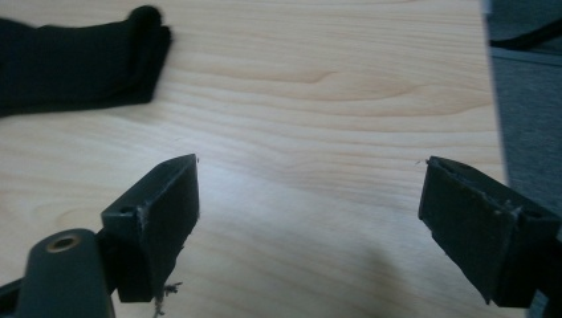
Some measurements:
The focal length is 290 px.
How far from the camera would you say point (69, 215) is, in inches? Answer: 5.5 in
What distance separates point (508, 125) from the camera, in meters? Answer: 0.785 m
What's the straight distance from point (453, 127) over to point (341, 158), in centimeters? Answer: 6.3 cm
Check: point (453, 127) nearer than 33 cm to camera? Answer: yes
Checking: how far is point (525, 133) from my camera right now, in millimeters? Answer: 766 mm
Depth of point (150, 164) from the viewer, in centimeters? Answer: 15.3 cm
